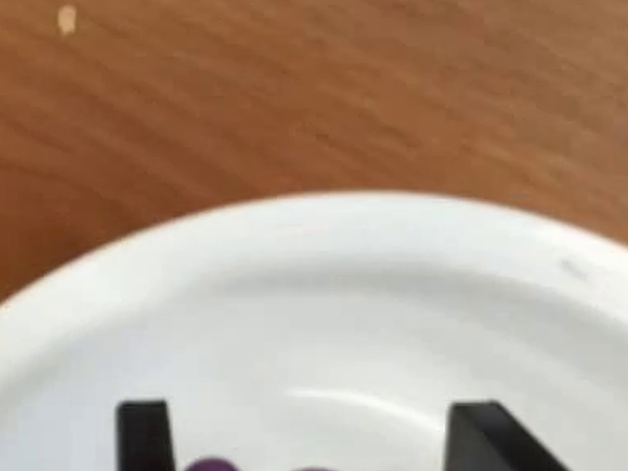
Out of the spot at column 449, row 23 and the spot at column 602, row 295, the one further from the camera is the spot at column 449, row 23.
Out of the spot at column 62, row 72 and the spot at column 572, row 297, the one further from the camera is the spot at column 62, row 72.
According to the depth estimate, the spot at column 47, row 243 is 27 centimetres from the camera.
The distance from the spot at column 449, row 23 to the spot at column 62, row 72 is 9 centimetres.
